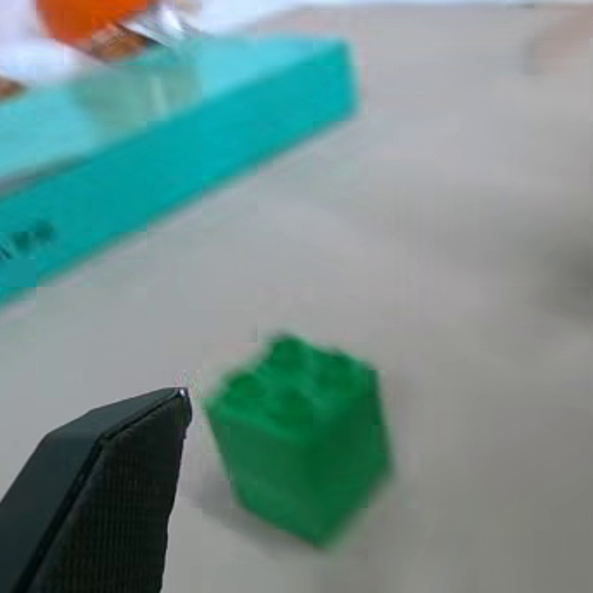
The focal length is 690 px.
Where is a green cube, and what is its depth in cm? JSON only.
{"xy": [296, 420], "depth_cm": 14.6}
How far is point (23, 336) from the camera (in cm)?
26.5
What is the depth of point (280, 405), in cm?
14.8
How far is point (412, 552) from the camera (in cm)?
15.8
